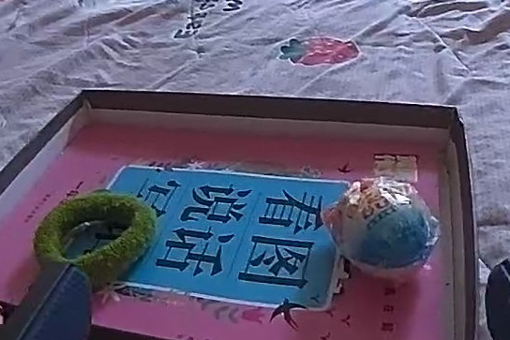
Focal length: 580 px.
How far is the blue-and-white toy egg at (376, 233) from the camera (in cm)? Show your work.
Actual size ≈ 4.9 cm
Opposite edges: (350, 260), (417, 193)
Size in the image = √((417 − 350)² + (260 − 193)²) = 95 px
Distance from the camera = focal length × actual size ÷ size in the image = 580 × 4.9 ÷ 95 = 29.9 cm
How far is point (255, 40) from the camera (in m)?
0.578
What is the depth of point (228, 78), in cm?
52.5
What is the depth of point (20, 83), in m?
0.496
